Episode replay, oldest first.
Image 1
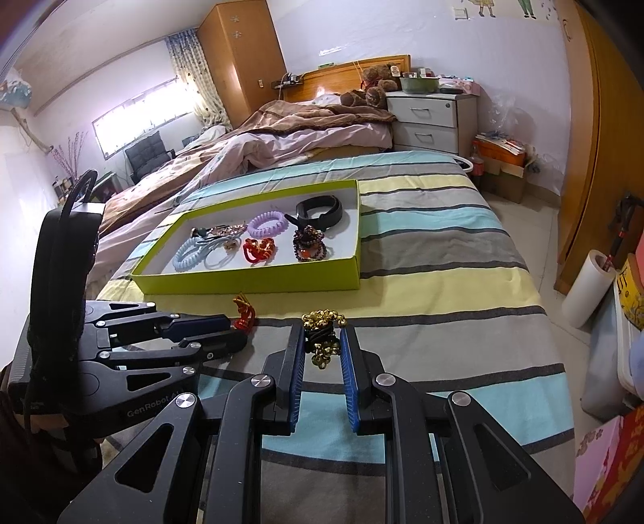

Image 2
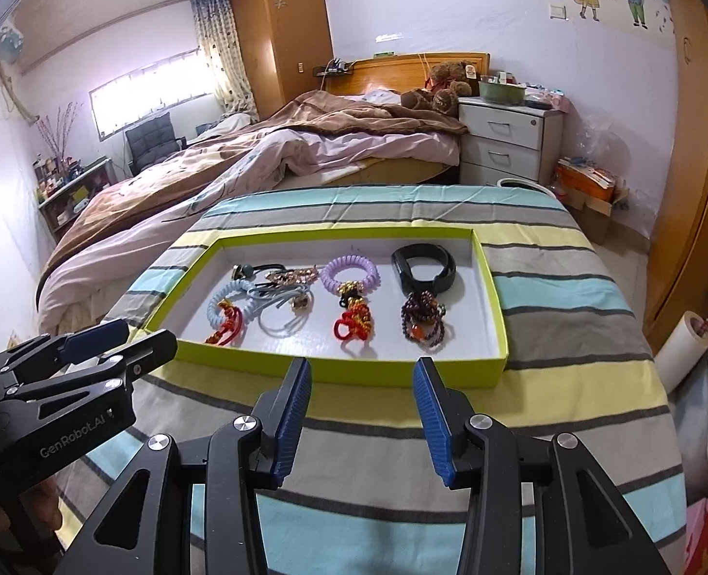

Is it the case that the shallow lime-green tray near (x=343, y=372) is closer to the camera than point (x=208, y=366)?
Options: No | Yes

Yes

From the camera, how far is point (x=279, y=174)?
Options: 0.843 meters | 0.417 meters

0.843 meters

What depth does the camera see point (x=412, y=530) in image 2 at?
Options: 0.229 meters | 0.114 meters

0.114 meters

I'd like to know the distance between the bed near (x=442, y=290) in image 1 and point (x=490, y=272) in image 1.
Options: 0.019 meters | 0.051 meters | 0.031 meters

0.051 meters

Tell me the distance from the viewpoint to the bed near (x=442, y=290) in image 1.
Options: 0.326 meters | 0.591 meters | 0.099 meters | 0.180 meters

0.180 meters

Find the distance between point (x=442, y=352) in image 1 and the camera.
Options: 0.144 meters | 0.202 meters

0.144 meters

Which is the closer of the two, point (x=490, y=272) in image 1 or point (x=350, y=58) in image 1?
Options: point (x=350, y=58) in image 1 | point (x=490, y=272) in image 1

point (x=490, y=272) in image 1

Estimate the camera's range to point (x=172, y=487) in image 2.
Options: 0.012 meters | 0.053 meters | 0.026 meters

0.053 meters

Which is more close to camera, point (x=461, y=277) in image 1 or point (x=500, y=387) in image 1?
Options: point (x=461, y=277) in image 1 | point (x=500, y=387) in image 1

point (x=500, y=387) in image 1

